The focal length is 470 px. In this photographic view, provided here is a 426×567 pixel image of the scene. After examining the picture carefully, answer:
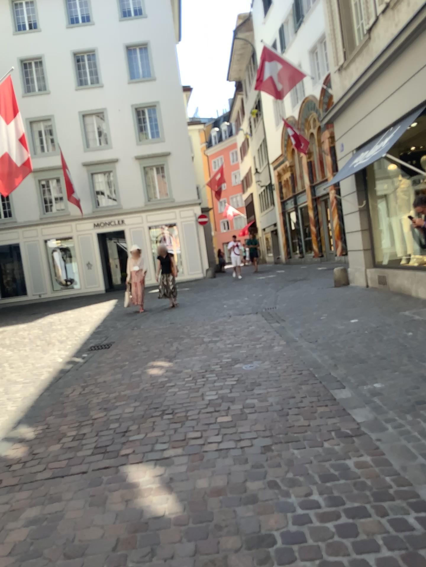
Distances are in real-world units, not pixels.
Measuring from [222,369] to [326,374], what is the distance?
1.08m

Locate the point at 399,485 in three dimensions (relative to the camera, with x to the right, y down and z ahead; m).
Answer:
(0.93, 1.02, 2.37)

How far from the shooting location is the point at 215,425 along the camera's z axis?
133 inches

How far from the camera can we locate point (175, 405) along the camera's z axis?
392 cm

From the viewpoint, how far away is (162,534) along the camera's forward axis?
2137 mm

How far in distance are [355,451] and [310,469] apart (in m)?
0.34

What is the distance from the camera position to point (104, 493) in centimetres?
258

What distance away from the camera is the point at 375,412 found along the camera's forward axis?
3.35 meters

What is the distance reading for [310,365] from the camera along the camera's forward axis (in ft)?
15.6

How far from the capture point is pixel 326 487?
7.87ft

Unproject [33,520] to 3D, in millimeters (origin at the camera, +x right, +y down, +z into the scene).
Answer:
(-928, 1229, 2422)

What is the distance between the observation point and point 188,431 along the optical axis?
10.9 feet

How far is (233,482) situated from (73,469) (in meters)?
1.10

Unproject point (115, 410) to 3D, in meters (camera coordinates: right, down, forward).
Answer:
(-0.84, 1.10, 4.03)

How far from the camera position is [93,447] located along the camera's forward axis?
10.8ft
